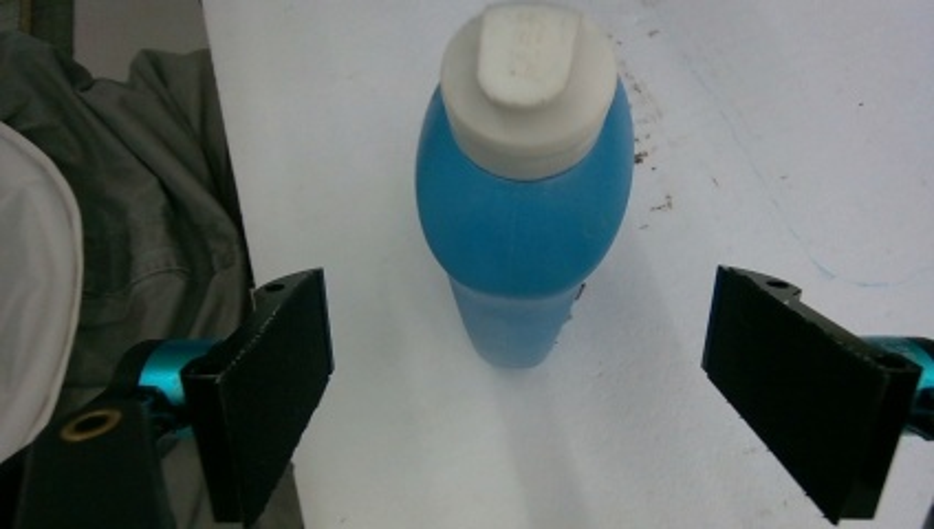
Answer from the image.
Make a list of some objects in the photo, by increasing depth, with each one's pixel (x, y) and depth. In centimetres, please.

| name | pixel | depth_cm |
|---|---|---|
| white round object | [527, 91] | 7.5 |
| blue bottle | [525, 157] | 8.5 |
| white round object | [40, 221] | 28.6 |
| dark green cloth | [144, 159] | 33.6 |

